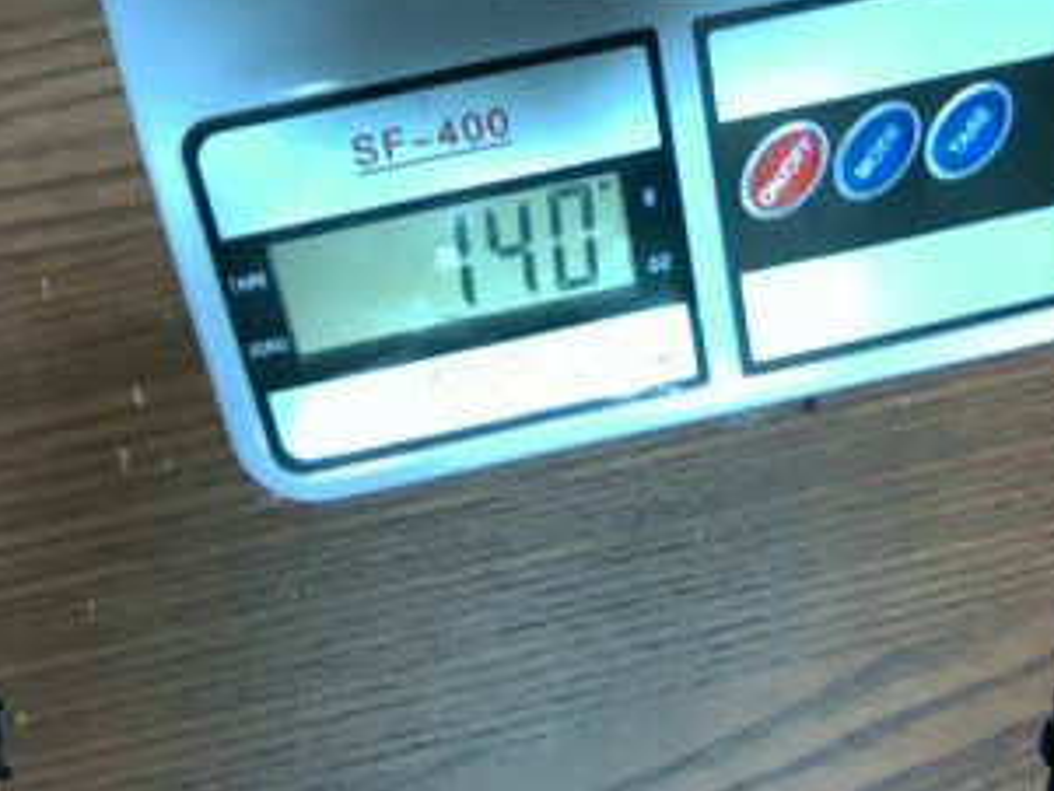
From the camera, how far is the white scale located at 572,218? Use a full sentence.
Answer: The range from the camera to the white scale located at 572,218 is 17.1 cm.
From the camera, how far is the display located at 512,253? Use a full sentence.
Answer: The range from the camera to the display located at 512,253 is 17.1 cm.
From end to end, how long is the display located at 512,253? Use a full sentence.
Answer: The longest measurement of the display located at 512,253 is around 5.2 cm.
